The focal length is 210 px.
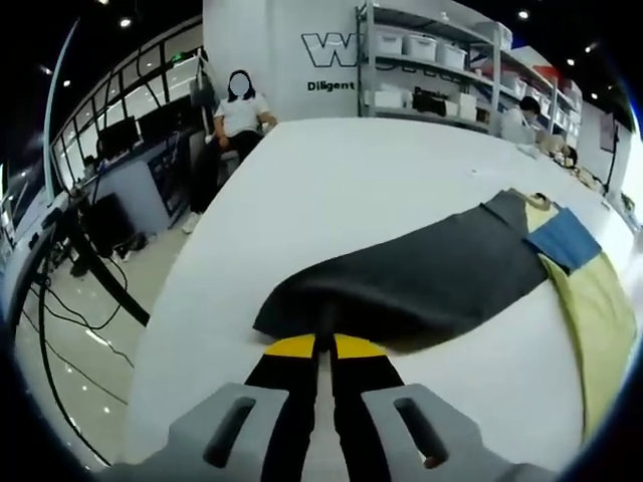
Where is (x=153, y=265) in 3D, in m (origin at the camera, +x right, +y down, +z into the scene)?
(-1.300, 0.185, 1.204)

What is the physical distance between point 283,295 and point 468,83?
3245mm

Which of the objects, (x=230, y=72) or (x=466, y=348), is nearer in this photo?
(x=466, y=348)

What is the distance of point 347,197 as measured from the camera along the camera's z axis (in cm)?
27.2

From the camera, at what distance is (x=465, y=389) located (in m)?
0.093

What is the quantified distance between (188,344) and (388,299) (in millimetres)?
155

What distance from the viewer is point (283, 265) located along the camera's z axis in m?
0.188

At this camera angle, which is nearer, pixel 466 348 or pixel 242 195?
pixel 466 348

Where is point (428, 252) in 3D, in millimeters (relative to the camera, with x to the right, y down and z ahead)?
(97, 11, 188)

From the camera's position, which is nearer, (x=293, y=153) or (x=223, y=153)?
(x=293, y=153)

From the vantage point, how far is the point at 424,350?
0.121 metres

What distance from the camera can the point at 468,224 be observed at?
218 millimetres

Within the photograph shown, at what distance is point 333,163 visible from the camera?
14.56 inches

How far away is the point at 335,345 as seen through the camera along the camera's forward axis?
0.094 metres

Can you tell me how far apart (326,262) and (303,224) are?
7.6cm

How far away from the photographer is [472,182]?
1.026 ft

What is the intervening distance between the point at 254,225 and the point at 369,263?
0.452 ft
